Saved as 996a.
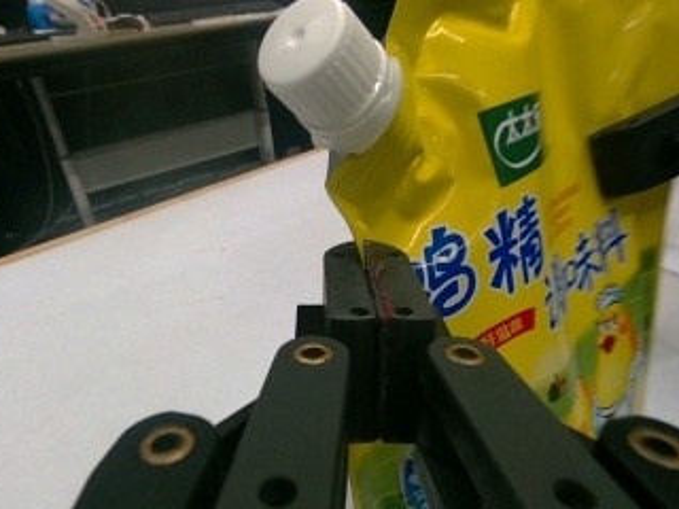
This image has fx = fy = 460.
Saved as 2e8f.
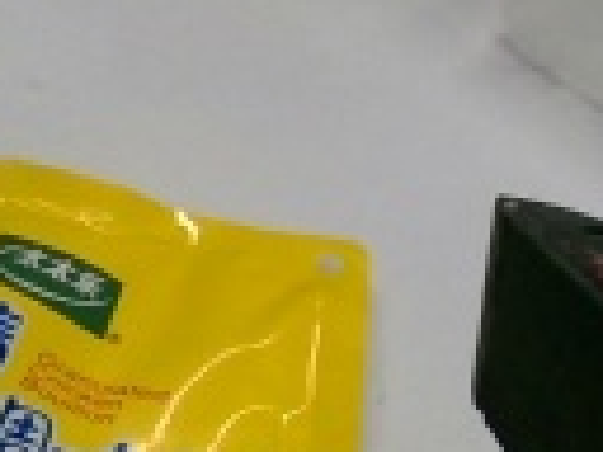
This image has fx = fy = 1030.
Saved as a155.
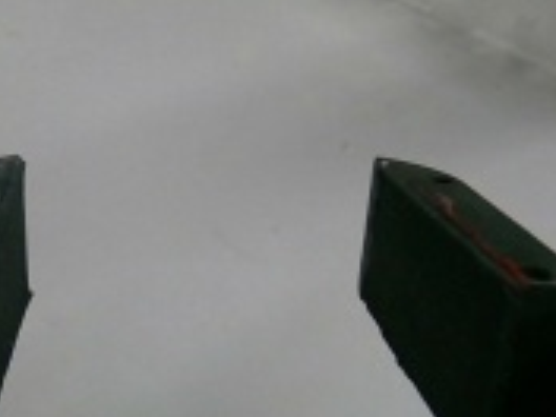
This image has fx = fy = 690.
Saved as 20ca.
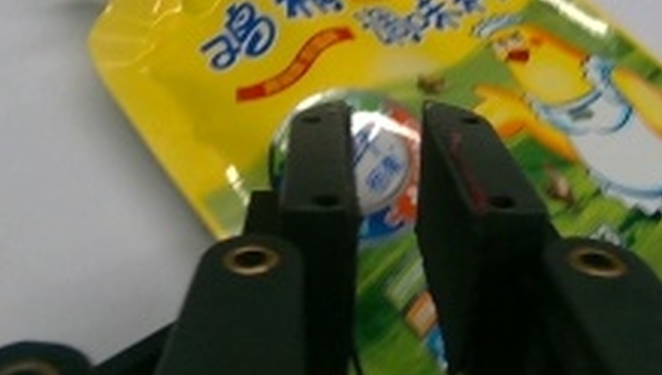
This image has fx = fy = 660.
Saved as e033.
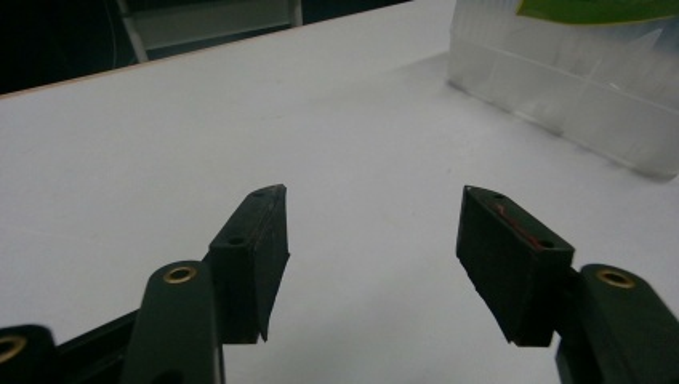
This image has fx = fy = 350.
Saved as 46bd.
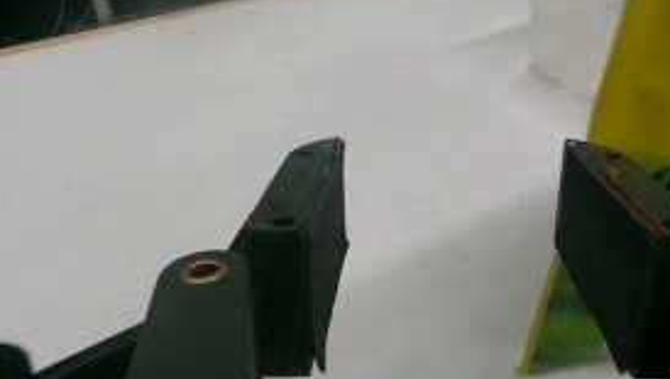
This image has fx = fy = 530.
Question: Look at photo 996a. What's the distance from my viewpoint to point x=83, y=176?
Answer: 154.5 cm

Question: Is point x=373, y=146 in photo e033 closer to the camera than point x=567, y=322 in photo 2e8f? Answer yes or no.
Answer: no

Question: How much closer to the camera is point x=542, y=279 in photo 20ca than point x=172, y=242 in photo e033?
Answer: 13.4 cm

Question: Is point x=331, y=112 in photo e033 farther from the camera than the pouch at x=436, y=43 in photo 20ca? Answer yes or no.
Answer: yes

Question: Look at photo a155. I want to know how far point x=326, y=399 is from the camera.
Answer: 19.4 cm

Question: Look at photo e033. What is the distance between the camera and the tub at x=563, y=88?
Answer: 27.3 cm

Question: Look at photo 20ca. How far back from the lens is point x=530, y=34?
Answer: 20.1 cm

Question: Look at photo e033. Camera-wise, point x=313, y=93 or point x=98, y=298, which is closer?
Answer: point x=98, y=298

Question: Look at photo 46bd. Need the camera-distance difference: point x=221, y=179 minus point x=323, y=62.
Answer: -9.5 cm

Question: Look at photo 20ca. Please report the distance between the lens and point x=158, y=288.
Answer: 16.4 cm

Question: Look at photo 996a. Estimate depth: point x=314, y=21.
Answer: 9.0 cm

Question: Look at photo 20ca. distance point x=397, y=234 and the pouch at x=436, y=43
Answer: 7.0 cm

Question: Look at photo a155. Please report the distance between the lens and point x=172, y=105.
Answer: 27.3 cm

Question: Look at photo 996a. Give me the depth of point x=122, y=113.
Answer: 153.0 cm

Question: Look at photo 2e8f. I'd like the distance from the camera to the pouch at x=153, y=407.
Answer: 22.2 cm

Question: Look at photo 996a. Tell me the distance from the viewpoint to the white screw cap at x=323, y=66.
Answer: 8.7 cm

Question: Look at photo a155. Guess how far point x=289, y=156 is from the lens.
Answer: 26.3 cm

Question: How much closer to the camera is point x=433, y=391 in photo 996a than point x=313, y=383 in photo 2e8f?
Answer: 17.0 cm

